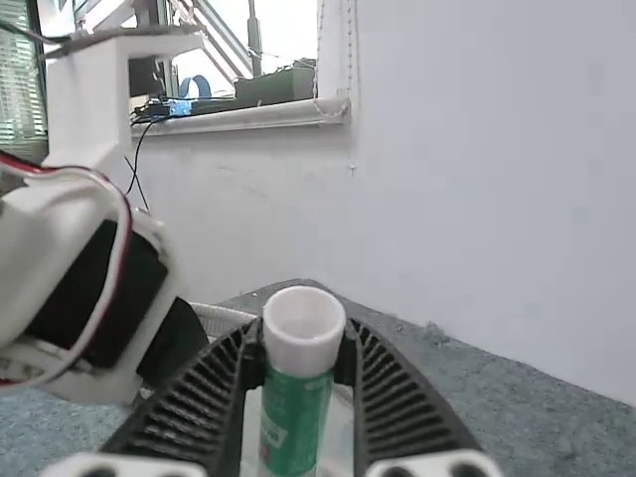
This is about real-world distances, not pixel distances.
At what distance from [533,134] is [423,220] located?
0.15 meters

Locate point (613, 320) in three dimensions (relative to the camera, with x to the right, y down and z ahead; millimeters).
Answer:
(240, 68, 377)

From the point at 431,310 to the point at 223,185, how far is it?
511 millimetres

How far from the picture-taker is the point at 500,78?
0.42 meters

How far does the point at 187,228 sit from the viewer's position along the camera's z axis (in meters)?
1.04

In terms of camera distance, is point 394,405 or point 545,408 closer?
point 394,405

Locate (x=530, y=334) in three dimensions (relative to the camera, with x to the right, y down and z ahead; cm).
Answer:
(19.6, 9.2, 43.5)

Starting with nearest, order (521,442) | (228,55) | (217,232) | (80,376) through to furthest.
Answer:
(80,376), (521,442), (217,232), (228,55)

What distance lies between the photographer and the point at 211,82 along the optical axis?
1037 millimetres

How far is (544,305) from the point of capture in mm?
422

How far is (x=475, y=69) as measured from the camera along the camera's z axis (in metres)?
0.44

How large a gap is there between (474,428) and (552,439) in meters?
0.06

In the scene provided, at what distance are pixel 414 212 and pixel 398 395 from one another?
43.9 cm

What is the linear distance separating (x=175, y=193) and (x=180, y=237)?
104 millimetres

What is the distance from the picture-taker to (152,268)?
12.5 cm

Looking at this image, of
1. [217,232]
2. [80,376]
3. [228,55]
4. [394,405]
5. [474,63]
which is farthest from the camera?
[228,55]

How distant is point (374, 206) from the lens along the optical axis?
22.46 inches

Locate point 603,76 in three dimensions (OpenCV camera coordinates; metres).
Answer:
(0.219, -0.130, 0.357)

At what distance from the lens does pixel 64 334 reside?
10.9cm

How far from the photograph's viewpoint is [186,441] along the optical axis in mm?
81

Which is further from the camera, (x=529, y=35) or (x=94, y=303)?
(x=529, y=35)

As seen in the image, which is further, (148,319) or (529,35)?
(529,35)

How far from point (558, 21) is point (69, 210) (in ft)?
1.34
